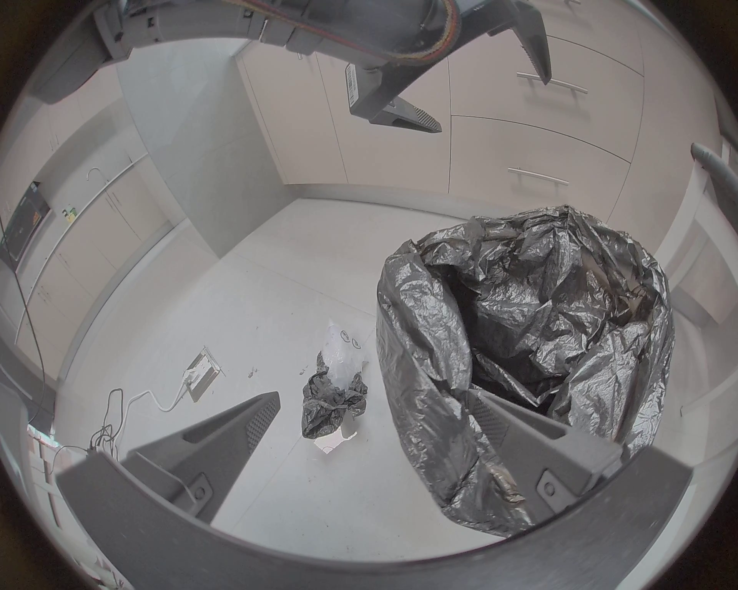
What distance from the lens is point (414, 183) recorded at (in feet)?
1.84

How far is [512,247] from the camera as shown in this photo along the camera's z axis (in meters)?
0.17

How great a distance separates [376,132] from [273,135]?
1.651 feet

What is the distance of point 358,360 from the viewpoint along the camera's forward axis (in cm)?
34.4

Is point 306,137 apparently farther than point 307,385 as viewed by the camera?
Yes

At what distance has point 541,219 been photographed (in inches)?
6.34

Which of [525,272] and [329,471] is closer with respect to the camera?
[525,272]

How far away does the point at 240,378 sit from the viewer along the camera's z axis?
393mm

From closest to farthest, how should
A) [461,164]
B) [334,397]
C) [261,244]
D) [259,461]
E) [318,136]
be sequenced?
[334,397] < [259,461] < [461,164] < [318,136] < [261,244]

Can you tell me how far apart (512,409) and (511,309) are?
4.94 inches

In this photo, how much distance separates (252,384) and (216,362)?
0.491 ft

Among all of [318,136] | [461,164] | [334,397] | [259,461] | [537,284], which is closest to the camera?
[537,284]

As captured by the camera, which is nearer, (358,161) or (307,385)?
(307,385)

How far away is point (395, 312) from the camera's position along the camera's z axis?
12.0cm

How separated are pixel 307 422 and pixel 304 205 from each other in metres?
0.95

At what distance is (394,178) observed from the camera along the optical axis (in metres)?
0.58

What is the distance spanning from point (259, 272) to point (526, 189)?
0.84 m

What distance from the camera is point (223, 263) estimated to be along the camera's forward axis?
0.72 meters

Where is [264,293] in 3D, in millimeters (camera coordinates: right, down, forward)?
(-315, -5, 554)

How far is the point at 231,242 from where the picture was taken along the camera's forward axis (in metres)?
0.77

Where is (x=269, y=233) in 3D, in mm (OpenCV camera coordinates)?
(-441, -271, 796)

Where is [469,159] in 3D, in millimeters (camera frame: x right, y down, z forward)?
(259, -350, 419)

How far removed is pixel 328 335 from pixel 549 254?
1.083ft
